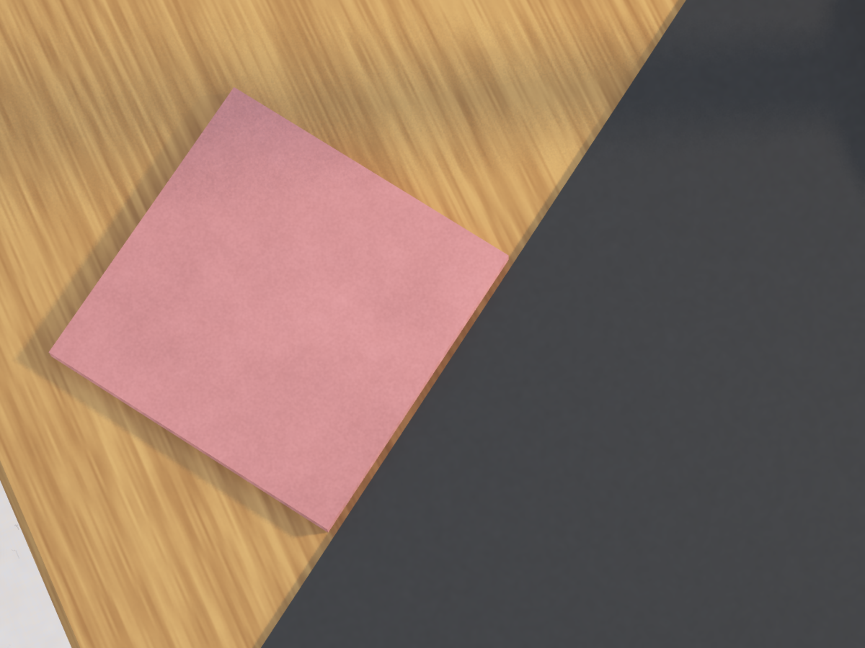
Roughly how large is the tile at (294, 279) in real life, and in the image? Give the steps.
Actual span ≈ 8.0 cm
Endpoints: (189, 444), (366, 168)
Span in pixels = √((366 - 189)² + (444 - 168)²) = 328 px
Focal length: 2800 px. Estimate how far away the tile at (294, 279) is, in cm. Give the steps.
Distance from the camera = focal length × actual span / span in pixels = 2800 × 8.0 / 328 = 68.3 cm
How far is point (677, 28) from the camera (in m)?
0.694
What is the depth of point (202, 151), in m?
0.684
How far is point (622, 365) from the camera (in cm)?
67.3
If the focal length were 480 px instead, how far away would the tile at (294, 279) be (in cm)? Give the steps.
Distance from the camera = focal length × actual span / span in pixels = 480 × 8.0 / 328 = 11.7 cm
